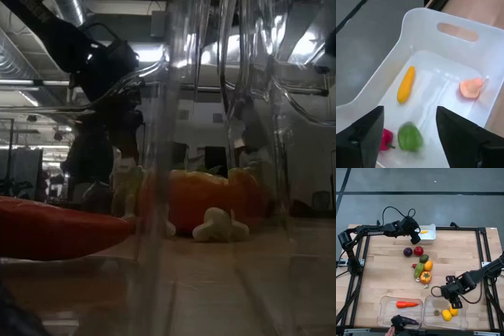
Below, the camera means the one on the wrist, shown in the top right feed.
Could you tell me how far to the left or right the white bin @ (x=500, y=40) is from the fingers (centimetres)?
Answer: right by 10.7 cm
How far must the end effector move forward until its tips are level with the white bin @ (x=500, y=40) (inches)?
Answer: about 3.3 in
